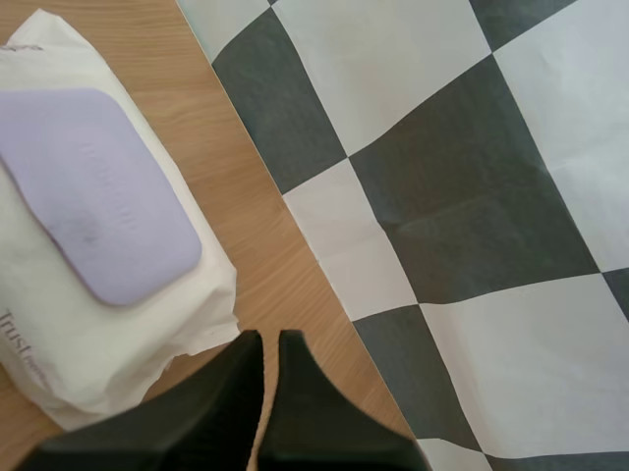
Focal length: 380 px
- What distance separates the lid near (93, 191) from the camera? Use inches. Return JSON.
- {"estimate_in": 7.2}
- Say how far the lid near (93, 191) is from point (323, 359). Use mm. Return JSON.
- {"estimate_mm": 257}
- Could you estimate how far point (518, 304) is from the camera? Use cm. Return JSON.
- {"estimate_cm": 29.0}
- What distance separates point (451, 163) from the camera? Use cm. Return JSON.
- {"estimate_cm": 28.1}
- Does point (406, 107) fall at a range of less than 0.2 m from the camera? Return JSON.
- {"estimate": false}
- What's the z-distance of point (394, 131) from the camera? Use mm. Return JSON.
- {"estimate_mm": 312}
